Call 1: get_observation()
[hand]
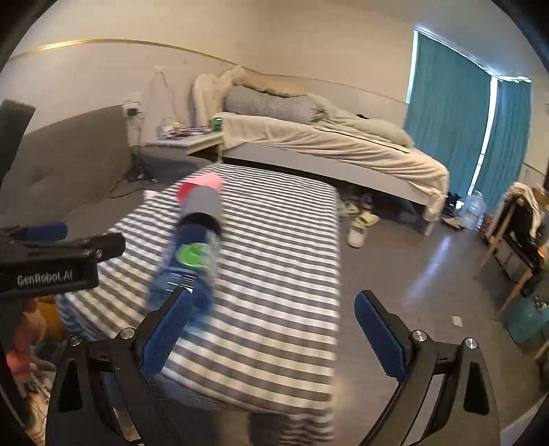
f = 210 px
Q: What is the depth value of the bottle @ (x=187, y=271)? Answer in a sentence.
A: I'd estimate 18.1 cm.
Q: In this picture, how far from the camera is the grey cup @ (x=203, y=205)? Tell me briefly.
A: Maybe 27.7 cm.
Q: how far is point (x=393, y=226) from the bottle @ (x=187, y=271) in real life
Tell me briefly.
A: Close to 175.4 cm.
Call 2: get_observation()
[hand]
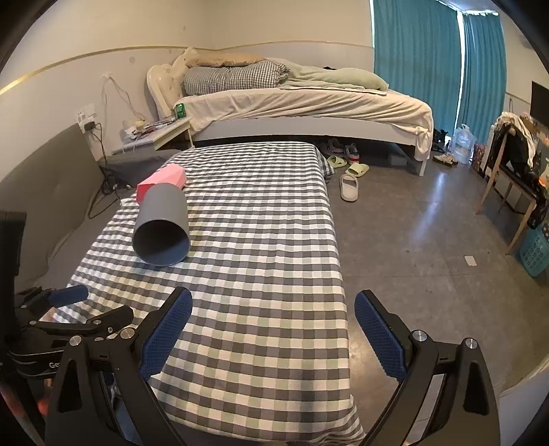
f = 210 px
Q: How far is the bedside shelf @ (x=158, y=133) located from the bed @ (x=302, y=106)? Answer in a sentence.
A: It comes to 95.2 cm.
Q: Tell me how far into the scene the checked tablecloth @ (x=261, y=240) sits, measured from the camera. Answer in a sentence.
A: It's about 26.4 cm away.
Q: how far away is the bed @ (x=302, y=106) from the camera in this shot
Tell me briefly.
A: Approximately 126.0 cm.
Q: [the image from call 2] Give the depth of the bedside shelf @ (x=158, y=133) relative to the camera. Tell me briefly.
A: About 102.9 cm from the camera.
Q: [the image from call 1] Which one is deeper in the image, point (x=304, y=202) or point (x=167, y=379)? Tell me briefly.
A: Looks like point (x=304, y=202).
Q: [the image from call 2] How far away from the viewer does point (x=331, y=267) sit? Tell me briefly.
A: Depth: 22.4 cm.
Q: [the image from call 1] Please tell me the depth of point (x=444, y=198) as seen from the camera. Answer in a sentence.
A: Its depth is about 126.1 cm.
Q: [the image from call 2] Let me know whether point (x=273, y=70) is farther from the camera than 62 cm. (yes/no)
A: yes
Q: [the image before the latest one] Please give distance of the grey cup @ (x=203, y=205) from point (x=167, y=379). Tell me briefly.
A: Approximately 21.9 cm.
